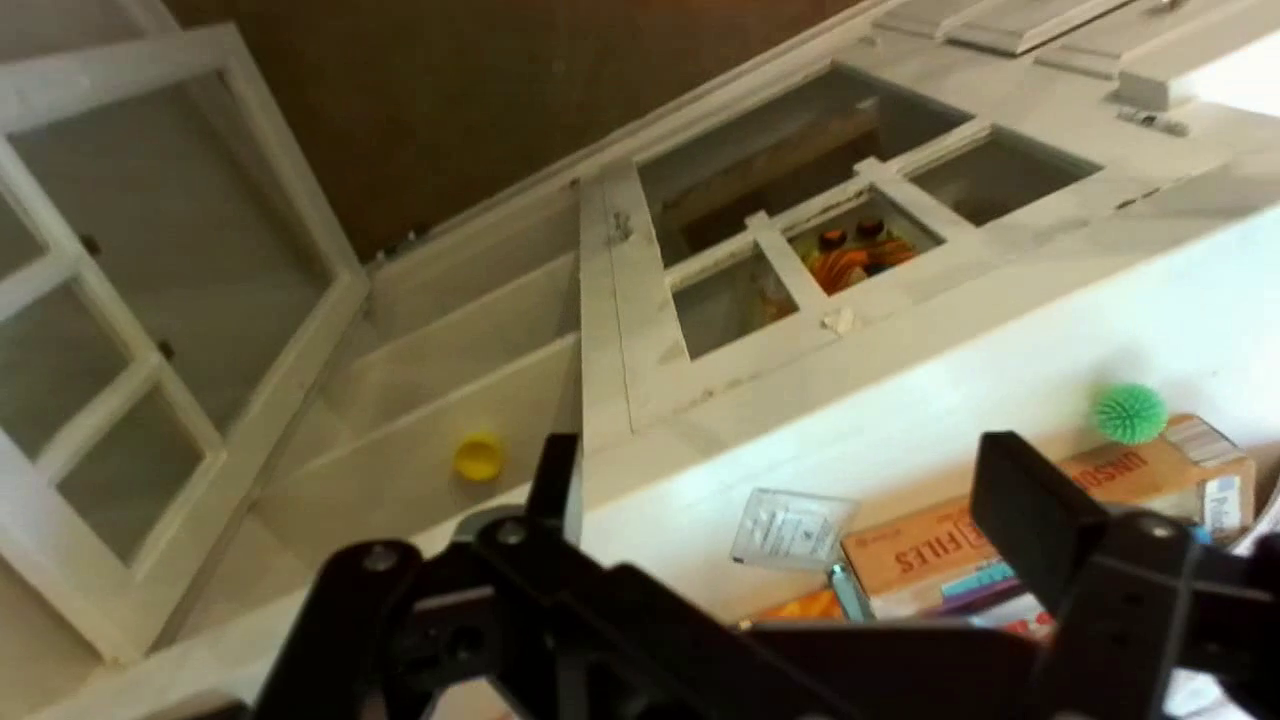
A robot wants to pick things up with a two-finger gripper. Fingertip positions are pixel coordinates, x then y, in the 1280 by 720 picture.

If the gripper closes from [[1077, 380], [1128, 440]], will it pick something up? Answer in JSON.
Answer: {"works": false, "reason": "blocked"}

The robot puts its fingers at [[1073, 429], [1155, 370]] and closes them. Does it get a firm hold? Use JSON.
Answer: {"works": true}

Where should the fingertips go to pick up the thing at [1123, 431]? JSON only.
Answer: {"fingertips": [[1071, 431], [1158, 371]]}

